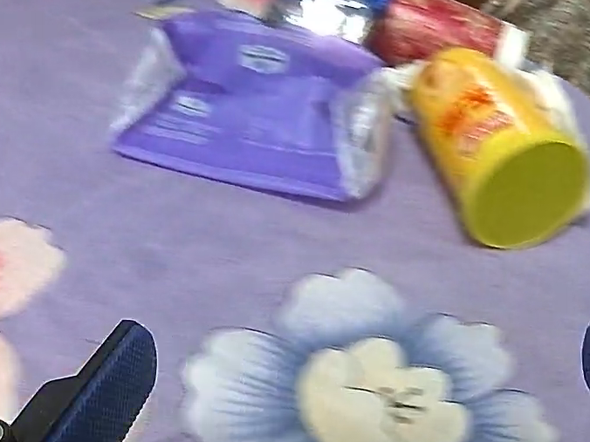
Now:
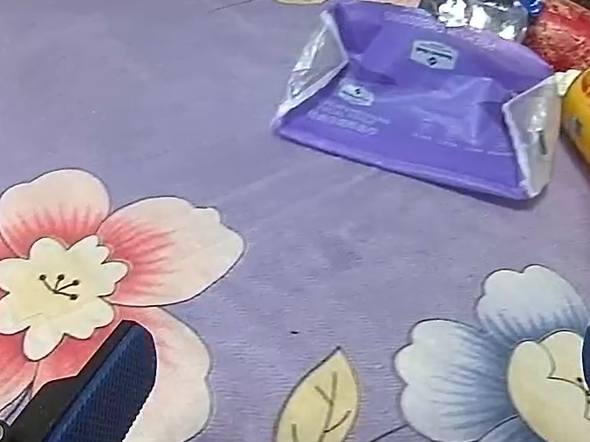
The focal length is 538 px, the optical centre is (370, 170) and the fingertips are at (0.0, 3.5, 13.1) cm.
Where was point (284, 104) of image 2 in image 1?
[119, 120]
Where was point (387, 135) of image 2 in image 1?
[216, 144]
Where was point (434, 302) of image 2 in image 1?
[232, 310]
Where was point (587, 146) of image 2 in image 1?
[429, 139]
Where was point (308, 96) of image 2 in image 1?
[144, 111]
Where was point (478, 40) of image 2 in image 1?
[308, 41]
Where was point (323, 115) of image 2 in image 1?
[157, 129]
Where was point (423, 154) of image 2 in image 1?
[251, 161]
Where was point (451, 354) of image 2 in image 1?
[243, 363]
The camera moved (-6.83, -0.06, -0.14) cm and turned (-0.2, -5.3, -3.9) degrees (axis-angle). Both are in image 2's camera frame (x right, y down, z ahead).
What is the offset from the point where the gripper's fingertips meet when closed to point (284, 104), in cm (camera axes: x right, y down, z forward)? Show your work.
Match in image 1: (119, 120)
Lens distortion: too large to triangulate
Estimated depth ≈ 30.0 cm
Right of the camera = (x − centre x) × depth / focal length = (284 − 370) × 30.0 / 538 = -4.8 cm
Down from the camera = (y − centre y) × depth / focal length = (104 − 170) × 30.0 / 538 = -3.7 cm
Offset = (right, down, depth) − fingertips = (-4.8, -3.7, 30.0) − (0.0, 3.5, 13.1) = (-4.8, -7.2, 16.9) cm
Between the fingers? no
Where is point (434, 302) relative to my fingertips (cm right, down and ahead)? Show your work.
Match in image 1: (232, 310)
Lens distortion: small
Without the rotation = (232, 310) rotated by (0.2, 5.3, 3.9) degrees = (275, 297)
Parallax in x = 275 − 434 = -159 px
Pixels from centre = 275 − 370 = -95 px
Depth = (focal length × move right − pixels from centre × move ahead) / parallax = (538 × (-6.83) − (-95) × (-0.14)) / (-159) = (-3674.54 − 13.3) / (-159) = -3687.84 / (-159) = 23.2 cm
Right of the camera = (x − centre x) × depth / focal length = (434 − 370) × 23.2 / 538 = 2.8 cm
Down from the camera = (y − centre y) × depth / focal length = (302 − 170) × 23.2 / 538 = 5.7 cm
Offset = (right, down, depth) − fingertips = (2.8, 5.7, 23.2) − (0.0, 3.5, 13.1) = (2.8, 2.2, 10.1) cm
Between the fingers? no
